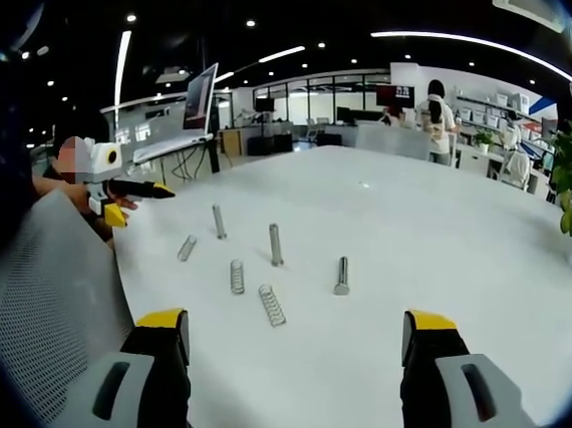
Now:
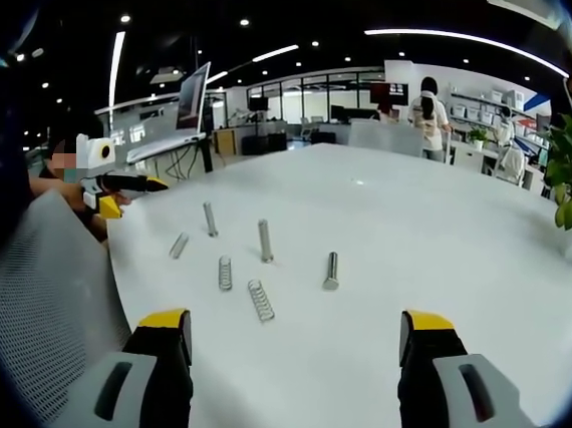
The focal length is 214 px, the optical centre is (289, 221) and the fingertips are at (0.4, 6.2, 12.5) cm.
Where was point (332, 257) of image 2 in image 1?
[343, 262]
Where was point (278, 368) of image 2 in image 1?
[288, 373]
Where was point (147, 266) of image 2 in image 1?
[154, 268]
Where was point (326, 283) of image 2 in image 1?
[337, 288]
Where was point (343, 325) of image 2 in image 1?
[353, 330]
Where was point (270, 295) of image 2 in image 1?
[281, 299]
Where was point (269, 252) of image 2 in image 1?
[279, 256]
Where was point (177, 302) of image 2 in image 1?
[179, 304]
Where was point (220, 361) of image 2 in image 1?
[225, 364]
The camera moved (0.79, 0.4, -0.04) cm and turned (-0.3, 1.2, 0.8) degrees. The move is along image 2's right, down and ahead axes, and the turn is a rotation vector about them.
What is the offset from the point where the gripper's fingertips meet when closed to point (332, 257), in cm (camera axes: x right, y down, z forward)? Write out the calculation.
Match in image 1: (343, 262)
Lens distortion: small
With the camera's turn undone = (343, 262) rotated by (0.3, -1.2, -0.8) degrees = (339, 260)
Shift in x = 339 - 332 = 7 px, too small to triangulate
Depth by eye ~ 26.5 cm
Right of the camera ~ 5.6 cm
Down from the camera ~ 4.6 cm
Offset = (right, down, depth) - fingertips = (5.6, 4.6, 26.5) - (0.4, 6.2, 12.5) = (5.2, -1.6, 14.0) cm
Between the fingers? no
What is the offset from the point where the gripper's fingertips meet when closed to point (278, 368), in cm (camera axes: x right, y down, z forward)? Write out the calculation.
Match in image 1: (288, 373)
Lens distortion: too large to triangulate
Depth by eye ~ 14.8 cm
Right of the camera ~ -0.9 cm
Down from the camera ~ 12.4 cm
Offset = (right, down, depth) - fingertips = (-0.9, 12.4, 14.8) - (0.4, 6.2, 12.5) = (-1.3, 6.2, 2.3) cm
Between the fingers? no
